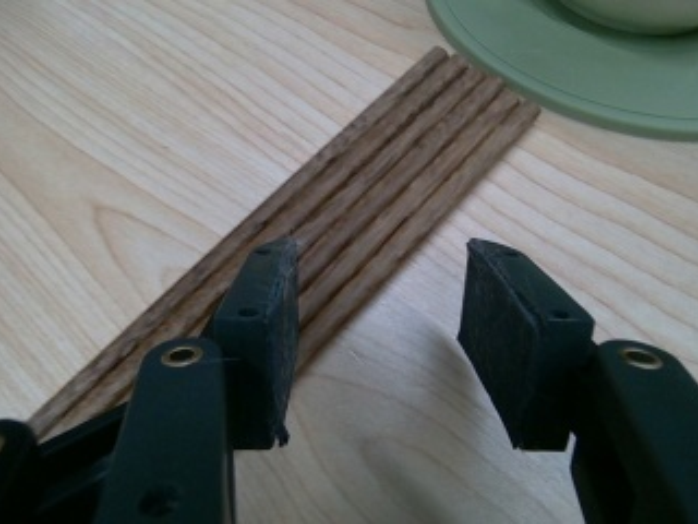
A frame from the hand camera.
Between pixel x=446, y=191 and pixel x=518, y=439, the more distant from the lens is pixel x=446, y=191.
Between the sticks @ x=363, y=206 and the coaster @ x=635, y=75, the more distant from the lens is the coaster.
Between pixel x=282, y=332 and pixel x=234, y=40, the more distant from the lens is pixel x=234, y=40.
